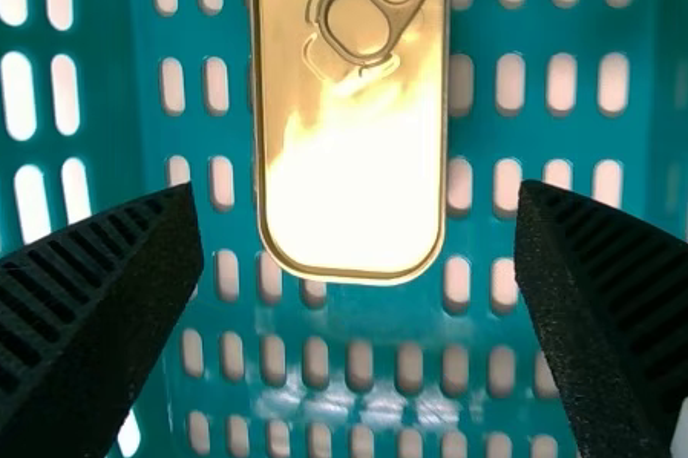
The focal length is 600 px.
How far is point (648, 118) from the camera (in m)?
0.215
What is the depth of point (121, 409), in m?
0.103
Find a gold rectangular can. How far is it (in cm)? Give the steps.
Position in the image: (356, 163)
Edge pixels: (253, 104), (446, 104)
Apparent span = 446 - 253 = 193 px
Physical span ≈ 5.9 cm
Distance from the camera = focal length * physical span / apparent span = 600 * 5.9 / 193 = 18.3 cm
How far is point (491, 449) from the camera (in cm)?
24.5
